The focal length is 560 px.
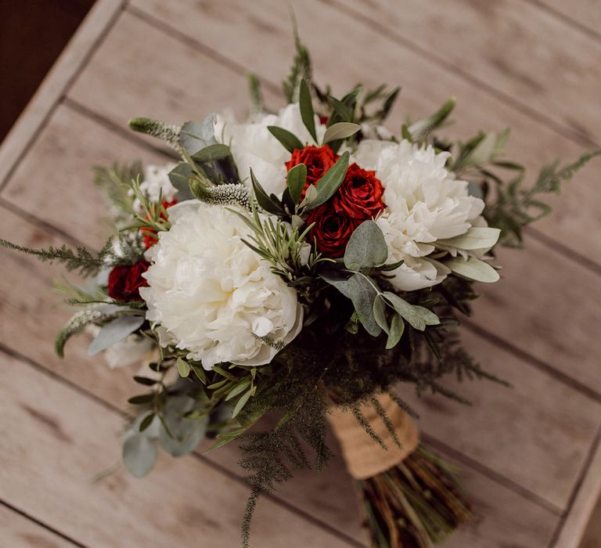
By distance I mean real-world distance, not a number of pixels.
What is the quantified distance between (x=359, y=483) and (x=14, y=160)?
0.76 m

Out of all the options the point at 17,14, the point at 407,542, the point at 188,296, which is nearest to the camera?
the point at 188,296

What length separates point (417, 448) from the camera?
858 mm

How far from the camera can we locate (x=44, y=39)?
133 cm

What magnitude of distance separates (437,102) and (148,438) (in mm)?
741

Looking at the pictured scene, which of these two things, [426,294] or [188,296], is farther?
[426,294]

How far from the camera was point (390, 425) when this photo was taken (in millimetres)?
637

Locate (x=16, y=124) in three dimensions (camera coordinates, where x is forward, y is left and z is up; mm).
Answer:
(938, 477, 251)

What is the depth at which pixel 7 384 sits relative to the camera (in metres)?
0.87

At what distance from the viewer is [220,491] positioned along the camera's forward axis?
2.85 ft

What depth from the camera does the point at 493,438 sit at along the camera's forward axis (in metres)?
0.90

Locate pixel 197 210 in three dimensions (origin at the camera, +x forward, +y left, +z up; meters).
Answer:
(0.54, 0.10, 0.06)

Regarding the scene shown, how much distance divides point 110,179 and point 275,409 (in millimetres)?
439

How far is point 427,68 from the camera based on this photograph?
39.7 inches

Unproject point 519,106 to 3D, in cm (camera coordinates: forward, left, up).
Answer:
(101, -40, 30)

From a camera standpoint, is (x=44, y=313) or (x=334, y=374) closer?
(x=334, y=374)

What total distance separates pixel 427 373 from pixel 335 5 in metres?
0.70

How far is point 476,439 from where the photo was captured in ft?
2.95

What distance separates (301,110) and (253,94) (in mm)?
166

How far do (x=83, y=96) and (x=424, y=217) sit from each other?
0.69 m

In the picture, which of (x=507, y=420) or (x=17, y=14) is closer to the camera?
(x=507, y=420)

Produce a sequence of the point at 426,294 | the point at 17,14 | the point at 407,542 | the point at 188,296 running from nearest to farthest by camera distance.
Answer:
the point at 188,296
the point at 426,294
the point at 407,542
the point at 17,14

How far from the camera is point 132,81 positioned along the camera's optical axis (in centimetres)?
96
